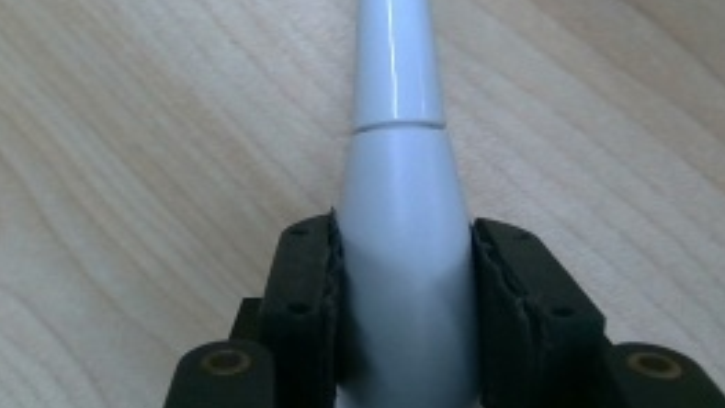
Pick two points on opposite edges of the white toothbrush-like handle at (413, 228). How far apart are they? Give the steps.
Physical size ~ 1.9 cm
Opposite edges: (341, 231), (471, 227)
Size in pixels = sqrt((471 - 341)**2 + (231 - 227)**2) = 130 px
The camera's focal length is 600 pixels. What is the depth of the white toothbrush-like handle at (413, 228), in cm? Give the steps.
Depth = focal length * physical size / size in pixels = 600 * 1.9 / 130 = 8.8 cm
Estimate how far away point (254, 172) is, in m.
0.113
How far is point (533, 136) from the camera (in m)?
0.112
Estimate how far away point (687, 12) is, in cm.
11.1
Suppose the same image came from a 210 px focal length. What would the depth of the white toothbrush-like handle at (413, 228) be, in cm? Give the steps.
Depth = focal length * physical size / size in pixels = 210 * 1.9 / 130 = 3.1 cm
